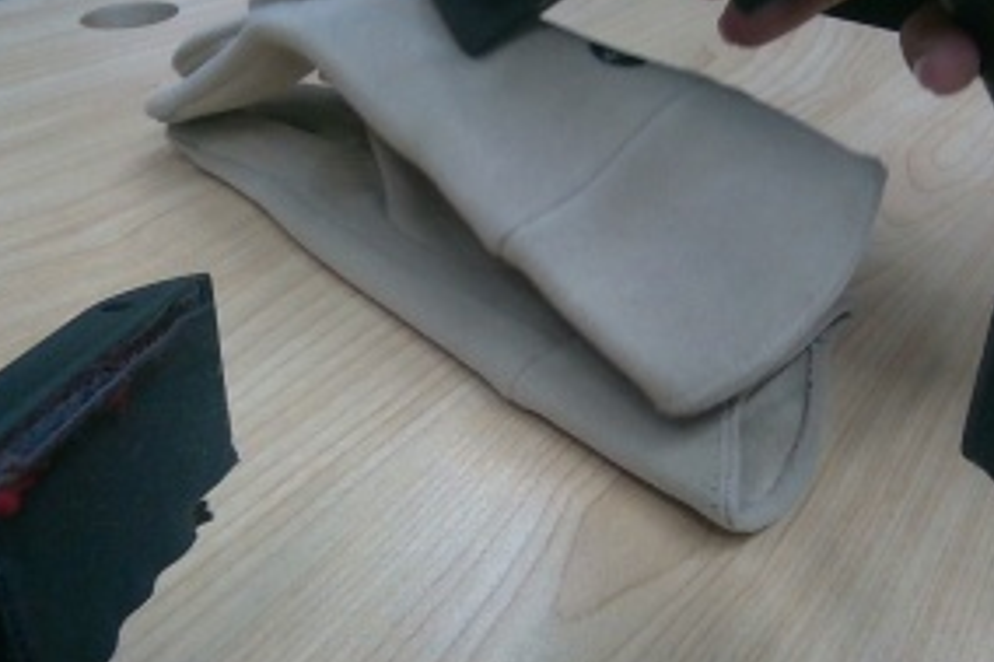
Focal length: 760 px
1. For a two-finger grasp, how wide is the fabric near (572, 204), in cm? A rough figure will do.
8 centimetres
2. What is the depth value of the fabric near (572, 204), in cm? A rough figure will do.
18 centimetres
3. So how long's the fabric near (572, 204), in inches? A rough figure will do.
7 inches
